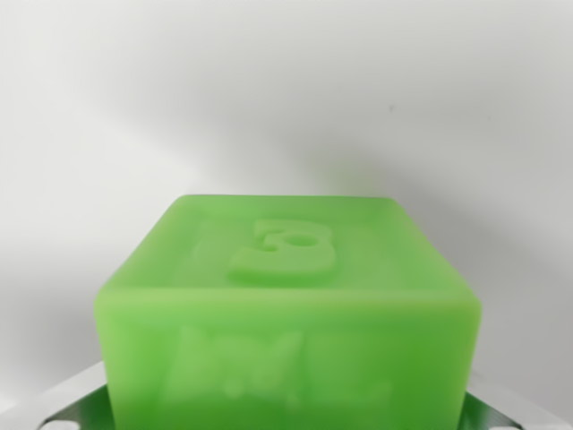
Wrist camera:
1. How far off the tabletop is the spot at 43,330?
Its height is 0.0 centimeters.
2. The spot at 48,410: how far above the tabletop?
It's 4.1 centimeters up.
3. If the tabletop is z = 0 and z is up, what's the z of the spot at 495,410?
It's 3.7 centimeters up.
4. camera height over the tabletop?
It's 10.6 centimeters up.
